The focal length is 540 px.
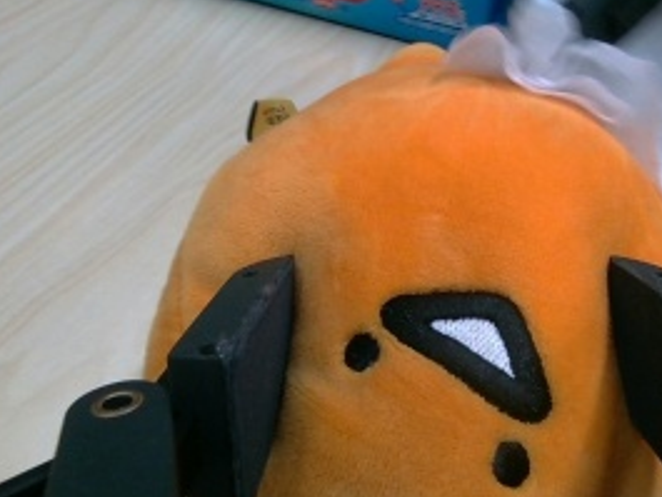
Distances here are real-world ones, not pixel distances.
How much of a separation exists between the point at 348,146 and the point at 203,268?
0.03 meters

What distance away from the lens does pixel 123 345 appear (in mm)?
180

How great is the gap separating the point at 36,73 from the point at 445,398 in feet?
0.88

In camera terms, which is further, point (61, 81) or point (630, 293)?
point (61, 81)

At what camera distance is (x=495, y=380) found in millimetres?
81

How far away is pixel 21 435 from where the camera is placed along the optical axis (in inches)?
6.38

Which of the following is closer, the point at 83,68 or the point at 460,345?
the point at 460,345

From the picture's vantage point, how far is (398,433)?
81 mm

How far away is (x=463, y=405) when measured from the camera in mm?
81

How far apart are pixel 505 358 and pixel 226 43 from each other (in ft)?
0.86

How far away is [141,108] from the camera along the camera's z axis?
26.0 centimetres

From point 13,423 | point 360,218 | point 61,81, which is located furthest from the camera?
point 61,81

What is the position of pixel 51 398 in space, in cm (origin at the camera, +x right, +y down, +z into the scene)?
(-8.1, 4.4, 16.9)

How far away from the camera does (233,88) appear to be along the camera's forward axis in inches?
10.72

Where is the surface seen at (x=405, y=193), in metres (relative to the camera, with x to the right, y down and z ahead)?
(0.013, -0.009, 0.089)

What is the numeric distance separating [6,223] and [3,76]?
3.80 inches

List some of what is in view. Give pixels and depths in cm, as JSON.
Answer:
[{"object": "plush toy", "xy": [435, 198], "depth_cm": 8.8}]

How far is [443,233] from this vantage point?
87 millimetres
